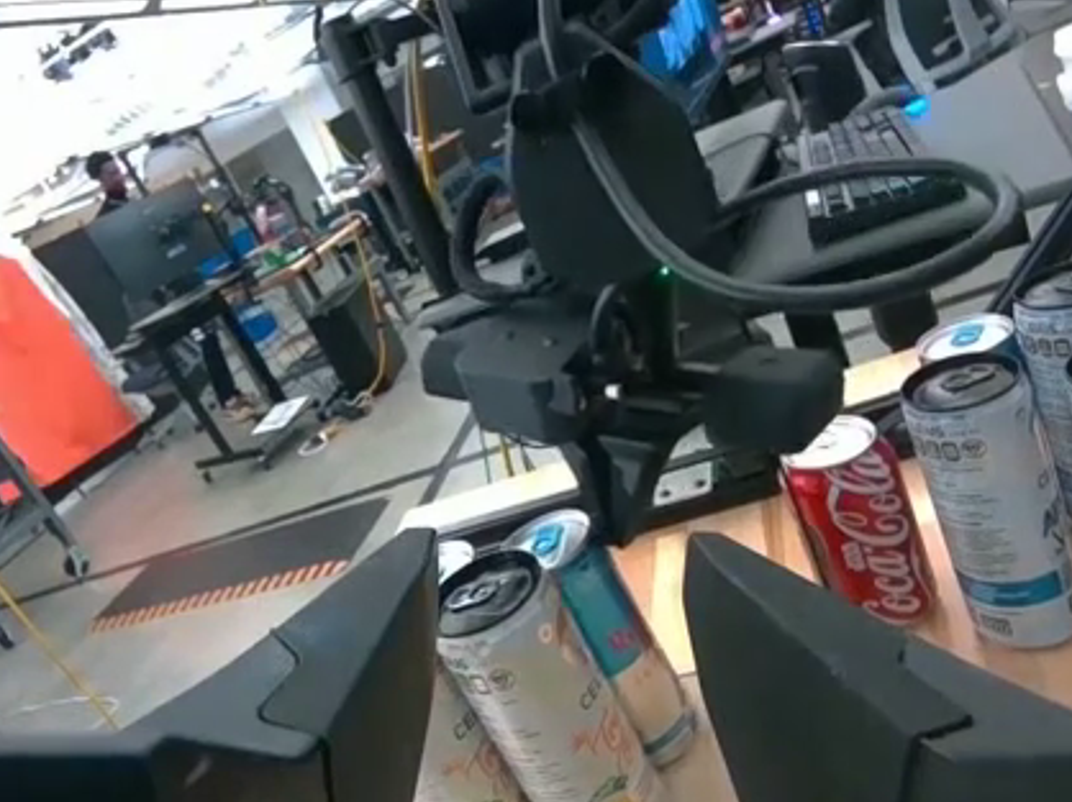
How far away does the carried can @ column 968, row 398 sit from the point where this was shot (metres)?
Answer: Roughly 0.393 m.
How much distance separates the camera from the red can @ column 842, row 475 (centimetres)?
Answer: Roughly 45.0 cm.
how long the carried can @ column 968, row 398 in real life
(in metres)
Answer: Roughly 0.158 m.
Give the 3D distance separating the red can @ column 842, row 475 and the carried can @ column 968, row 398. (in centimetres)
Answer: Roughly 7.8 cm.
